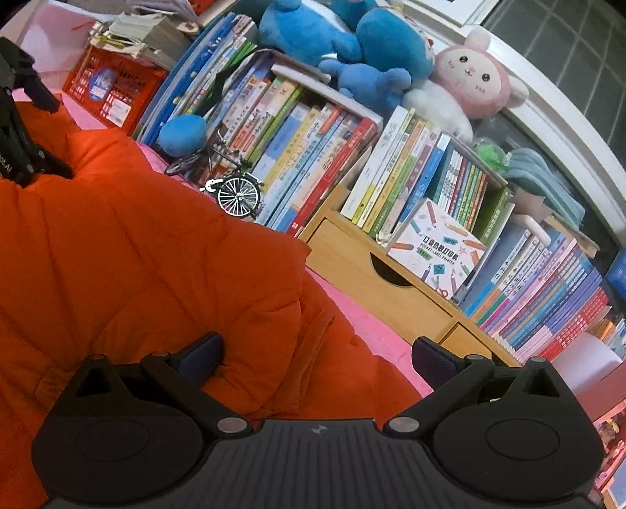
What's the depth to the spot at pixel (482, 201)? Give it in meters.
0.410 meters.

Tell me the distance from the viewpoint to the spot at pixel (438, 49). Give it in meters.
0.437 meters.

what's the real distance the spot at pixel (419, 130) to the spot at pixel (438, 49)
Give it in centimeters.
25.1 centimeters.

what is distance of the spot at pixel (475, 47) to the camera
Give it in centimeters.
37.5 centimeters.

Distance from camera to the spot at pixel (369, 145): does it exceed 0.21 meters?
Yes.

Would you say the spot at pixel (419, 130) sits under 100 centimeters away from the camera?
Yes.

